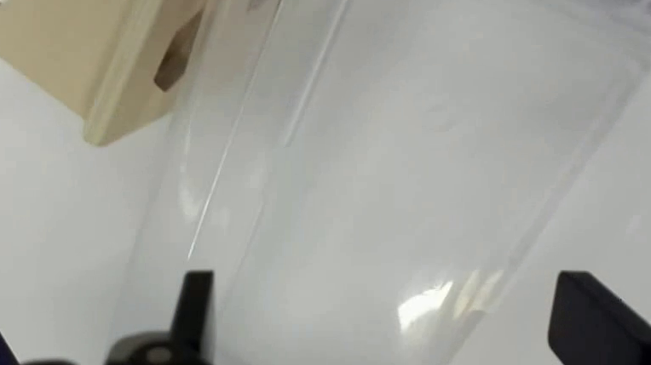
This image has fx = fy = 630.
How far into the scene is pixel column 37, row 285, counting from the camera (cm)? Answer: approximately 46.0 cm
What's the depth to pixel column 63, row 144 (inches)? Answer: approximately 16.1 in
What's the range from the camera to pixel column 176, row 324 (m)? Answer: approximately 0.125 m
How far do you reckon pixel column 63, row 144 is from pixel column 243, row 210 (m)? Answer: approximately 0.133 m
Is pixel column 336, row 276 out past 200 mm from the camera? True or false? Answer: true
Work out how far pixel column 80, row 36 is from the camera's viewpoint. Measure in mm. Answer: approximately 234 mm
